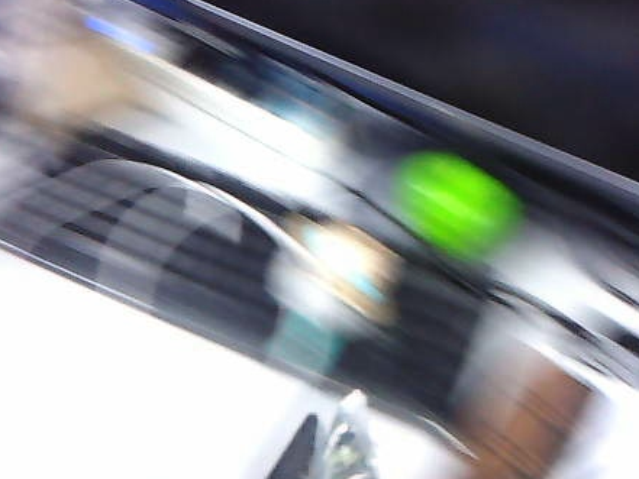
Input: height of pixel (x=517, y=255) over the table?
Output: Its height is 0.0 centimeters.
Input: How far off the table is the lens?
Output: The camera is at 43.8 centimeters.
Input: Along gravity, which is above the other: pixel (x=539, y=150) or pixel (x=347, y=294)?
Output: Pixel (x=539, y=150) is higher.
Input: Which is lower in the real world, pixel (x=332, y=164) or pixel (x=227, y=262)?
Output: Pixel (x=332, y=164) is lower.
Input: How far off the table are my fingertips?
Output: The drop is 34.7 centimeters.
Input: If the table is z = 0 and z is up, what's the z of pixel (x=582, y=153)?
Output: It's 14.9 centimeters up.
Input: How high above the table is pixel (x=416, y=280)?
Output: Its height is 4.0 centimeters.
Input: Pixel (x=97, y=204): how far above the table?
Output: It's 3.5 centimeters up.
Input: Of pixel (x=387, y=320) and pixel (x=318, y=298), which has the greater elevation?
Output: Pixel (x=318, y=298) is higher.
